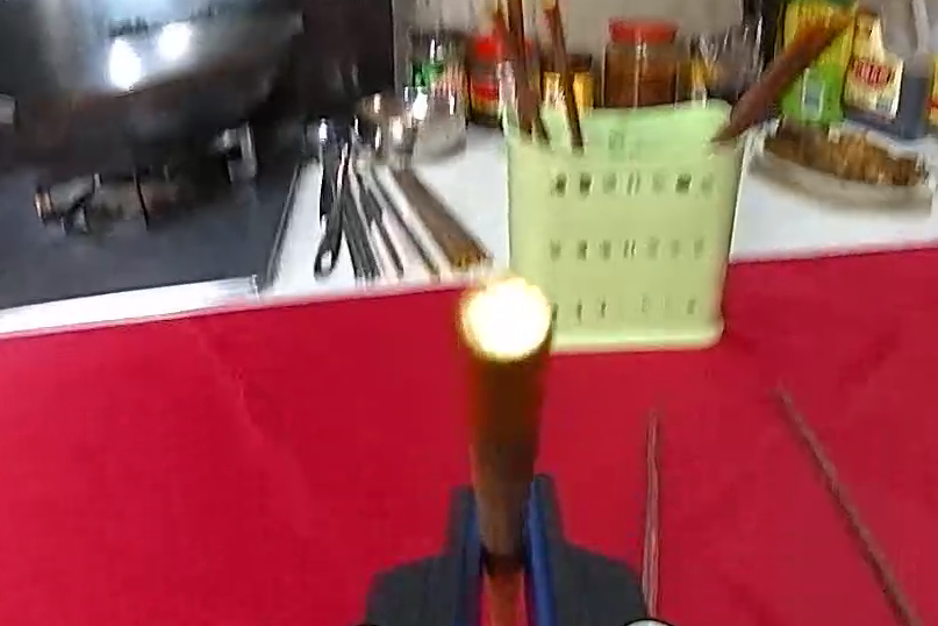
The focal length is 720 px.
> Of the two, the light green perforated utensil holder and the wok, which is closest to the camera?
light green perforated utensil holder
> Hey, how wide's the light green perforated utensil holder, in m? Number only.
0.135
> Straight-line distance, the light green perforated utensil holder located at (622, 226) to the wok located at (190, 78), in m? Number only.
0.364
